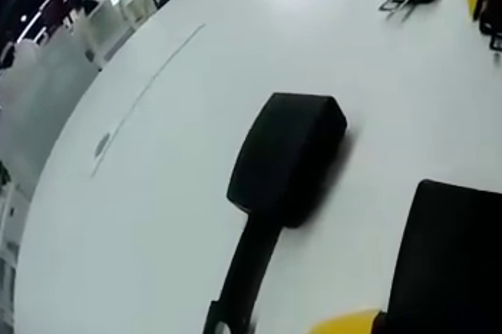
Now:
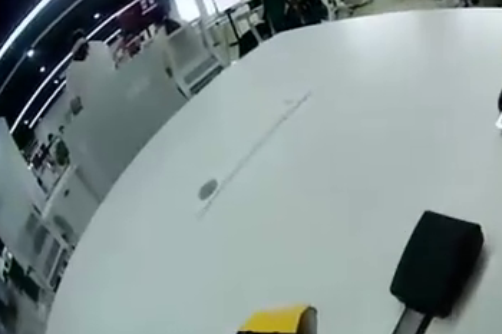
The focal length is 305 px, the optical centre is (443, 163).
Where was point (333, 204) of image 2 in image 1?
[200, 119]
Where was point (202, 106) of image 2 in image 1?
[111, 69]
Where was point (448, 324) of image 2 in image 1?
[302, 234]
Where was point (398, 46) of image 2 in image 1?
out of view
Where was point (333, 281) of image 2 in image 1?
[189, 202]
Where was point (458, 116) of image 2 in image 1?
[341, 12]
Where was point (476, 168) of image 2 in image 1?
[352, 53]
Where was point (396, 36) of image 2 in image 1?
out of view
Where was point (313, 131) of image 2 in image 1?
[197, 57]
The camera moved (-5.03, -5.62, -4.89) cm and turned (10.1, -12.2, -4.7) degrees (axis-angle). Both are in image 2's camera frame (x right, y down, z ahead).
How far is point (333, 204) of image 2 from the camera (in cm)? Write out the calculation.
Match in image 1: (200, 119)
Lens distortion: too large to triangulate
Depth ≈ 29.8 cm
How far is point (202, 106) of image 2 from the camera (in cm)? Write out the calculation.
Match in image 1: (111, 69)
Lens distortion: too large to triangulate
Depth ≈ 60.7 cm
